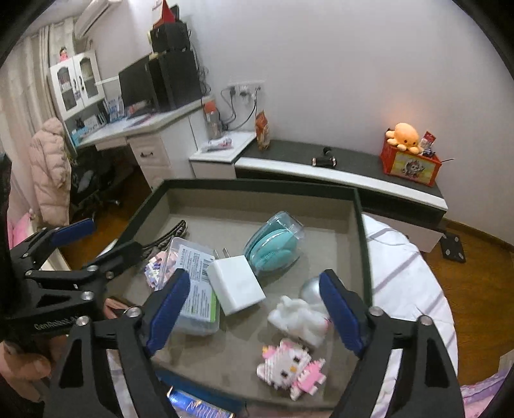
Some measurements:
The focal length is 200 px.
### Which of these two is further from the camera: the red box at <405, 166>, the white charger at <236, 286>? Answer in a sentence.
The red box is farther.

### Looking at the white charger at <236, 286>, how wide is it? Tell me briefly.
4.0 centimeters

